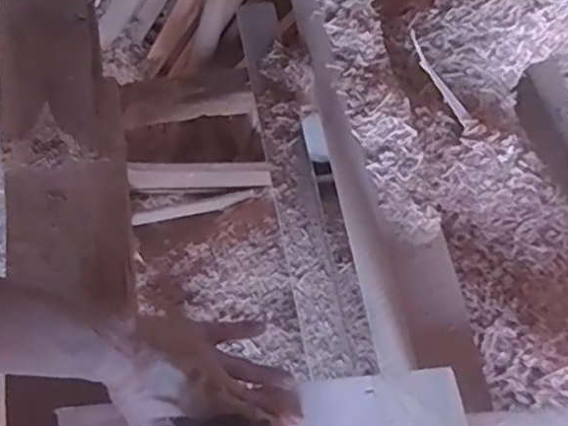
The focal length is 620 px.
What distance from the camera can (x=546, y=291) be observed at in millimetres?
709

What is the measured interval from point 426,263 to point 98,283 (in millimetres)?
340

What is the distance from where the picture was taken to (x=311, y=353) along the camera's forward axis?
0.744m

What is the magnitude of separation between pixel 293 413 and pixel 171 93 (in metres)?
0.487

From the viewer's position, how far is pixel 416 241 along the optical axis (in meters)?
0.690

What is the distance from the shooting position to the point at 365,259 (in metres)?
0.737

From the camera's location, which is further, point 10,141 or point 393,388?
point 10,141

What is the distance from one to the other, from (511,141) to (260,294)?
53.3 centimetres

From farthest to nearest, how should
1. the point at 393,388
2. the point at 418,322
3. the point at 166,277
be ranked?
the point at 166,277 > the point at 418,322 > the point at 393,388

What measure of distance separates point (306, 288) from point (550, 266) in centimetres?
25.9

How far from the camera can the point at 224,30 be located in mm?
1312

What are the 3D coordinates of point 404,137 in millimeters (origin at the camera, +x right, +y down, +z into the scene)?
(129, -84, 725)

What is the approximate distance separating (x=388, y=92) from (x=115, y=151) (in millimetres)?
321

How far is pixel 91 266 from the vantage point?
63.6cm

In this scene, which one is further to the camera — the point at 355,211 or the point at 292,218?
the point at 292,218

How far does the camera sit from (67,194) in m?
0.683

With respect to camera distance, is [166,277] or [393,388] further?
[166,277]

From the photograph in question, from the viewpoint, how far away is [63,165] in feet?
2.284

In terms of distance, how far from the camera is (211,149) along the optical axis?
4.339ft

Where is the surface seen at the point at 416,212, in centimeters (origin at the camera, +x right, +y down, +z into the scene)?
(13.6, -0.1, 69.6)

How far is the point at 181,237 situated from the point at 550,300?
0.775 metres

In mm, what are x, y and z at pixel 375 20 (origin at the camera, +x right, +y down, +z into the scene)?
(107, -236, 790)

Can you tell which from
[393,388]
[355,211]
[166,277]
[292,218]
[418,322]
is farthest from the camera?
[166,277]
